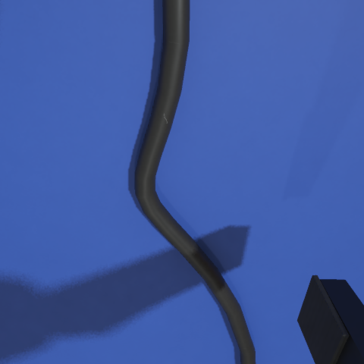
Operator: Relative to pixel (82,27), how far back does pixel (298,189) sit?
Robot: about 3.2 cm
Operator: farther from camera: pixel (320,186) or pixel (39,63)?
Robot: pixel (320,186)
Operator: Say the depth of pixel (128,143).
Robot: about 10.2 cm
